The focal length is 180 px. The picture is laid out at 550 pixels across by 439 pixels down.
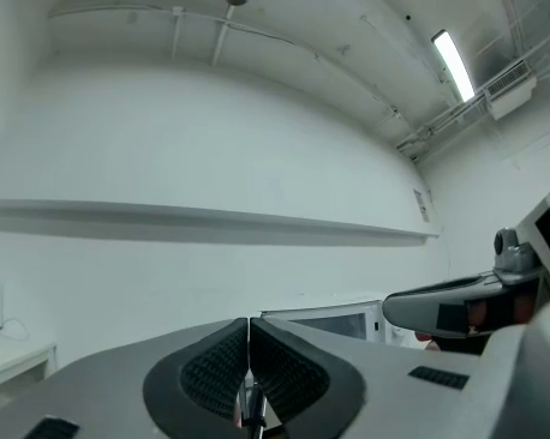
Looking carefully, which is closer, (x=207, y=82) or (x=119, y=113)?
(x=119, y=113)

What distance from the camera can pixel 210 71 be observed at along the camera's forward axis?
133.5cm

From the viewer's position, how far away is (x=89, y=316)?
1.780 ft

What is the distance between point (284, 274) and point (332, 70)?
206.7 cm

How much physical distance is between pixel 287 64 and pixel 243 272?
79.33 inches

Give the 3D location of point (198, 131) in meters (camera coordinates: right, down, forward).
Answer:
(-0.474, -0.578, 1.043)

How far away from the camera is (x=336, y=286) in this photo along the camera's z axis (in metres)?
1.341

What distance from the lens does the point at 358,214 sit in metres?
1.531

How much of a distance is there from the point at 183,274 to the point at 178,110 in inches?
41.91

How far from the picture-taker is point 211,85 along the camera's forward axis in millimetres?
1267

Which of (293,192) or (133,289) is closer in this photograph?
(133,289)

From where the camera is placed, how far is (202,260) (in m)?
0.934

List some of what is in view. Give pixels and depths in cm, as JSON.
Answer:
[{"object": "door", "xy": [324, 319], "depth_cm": 46.1}]

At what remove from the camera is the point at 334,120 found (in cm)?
199.6

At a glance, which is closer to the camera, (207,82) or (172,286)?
(172,286)

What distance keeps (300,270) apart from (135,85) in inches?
71.31

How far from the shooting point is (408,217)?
2.132 meters

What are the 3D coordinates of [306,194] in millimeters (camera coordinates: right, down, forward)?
(226, -174, 1288)
